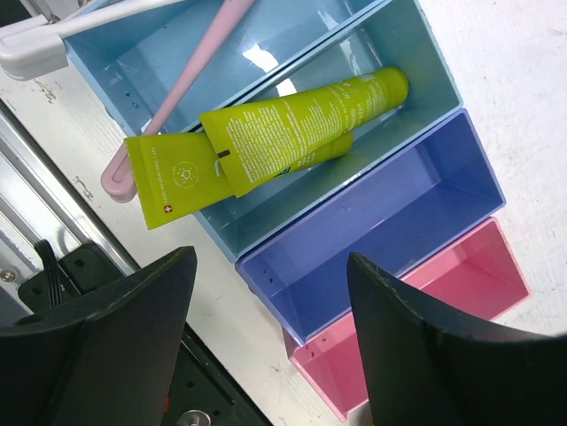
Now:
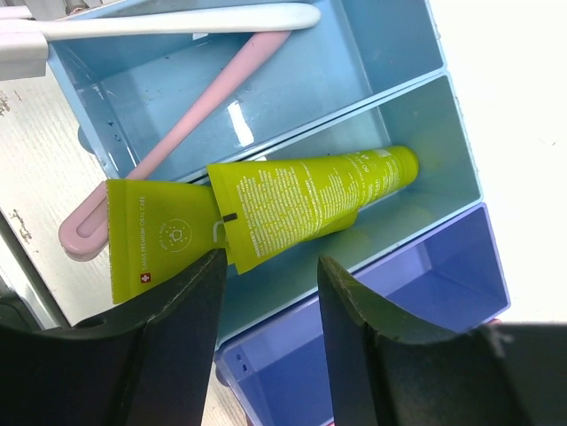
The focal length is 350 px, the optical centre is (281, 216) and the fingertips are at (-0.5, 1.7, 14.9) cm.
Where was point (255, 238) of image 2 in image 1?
[247, 168]
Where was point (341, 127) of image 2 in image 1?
[331, 58]
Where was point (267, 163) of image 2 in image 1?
[251, 105]
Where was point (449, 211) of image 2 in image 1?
[432, 120]
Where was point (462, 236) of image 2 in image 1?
[456, 144]
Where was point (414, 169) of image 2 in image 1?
[402, 87]
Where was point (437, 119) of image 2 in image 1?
[412, 35]
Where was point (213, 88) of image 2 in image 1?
[201, 47]
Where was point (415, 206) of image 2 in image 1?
[412, 122]
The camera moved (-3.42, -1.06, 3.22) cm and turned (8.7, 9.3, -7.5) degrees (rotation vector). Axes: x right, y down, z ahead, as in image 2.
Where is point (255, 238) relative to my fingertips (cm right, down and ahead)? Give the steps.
Match in image 1: (247, 168)
Lens distortion: small
Without the rotation = (247, 168) rotated by (-8.7, -9.3, 7.5) degrees = (192, 213)
Parallax in x = 192 - 255 = -63 px
Pixels from centre = 192 - 281 = -89 px
Depth = (focal length × move right - pixels from centre × move ahead) / parallax = (350 × (-3.42) - (-89) × 3.22) / (-63) = (-1197 - (-286.58)) / (-63) = -910.42 / (-63) = 14.5 cm
Right of the camera = (x - centre x) × depth / focal length = (255 - 281) × 14.5 / 350 = -1.1 cm
Down from the camera = (y - centre y) × depth / focal length = (238 - 216) × 14.5 / 350 = 0.9 cm
Offset = (right, down, depth) - fingertips = (-1.1, 0.9, 14.5) - (-0.5, 1.7, 14.9) = (-0.6, -0.8, -0.4) cm
Is that point where the fingertips would close? yes
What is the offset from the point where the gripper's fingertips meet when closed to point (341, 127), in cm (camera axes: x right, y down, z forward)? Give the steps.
Match in image 1: (331, 58)
Lens distortion: small
Without the rotation = (331, 58) rotated by (-8.7, -9.3, 7.5) degrees = (288, 124)
Parallax in x = 288 - 341 = -53 px
Pixels from centre = 288 - 281 = 7 px
Depth = (focal length × move right - pixels from centre × move ahead) / parallax = (350 × (-3.42) - 7 × 3.22) / (-53) = (-1197 - 22.54) / (-53) = -1219.54 / (-53) = 23.0 cm
Right of the camera = (x - centre x) × depth / focal length = (341 - 281) × 23.0 / 350 = 3.9 cm
Down from the camera = (y - centre y) × depth / focal length = (127 - 216) × 23.0 / 350 = -5.8 cm
Offset = (right, down, depth) - fingertips = (3.9, -5.8, 23.0) - (-0.5, 1.7, 14.9) = (4.4, -7.5, 8.1) cm
Is that point where the fingertips would close? no
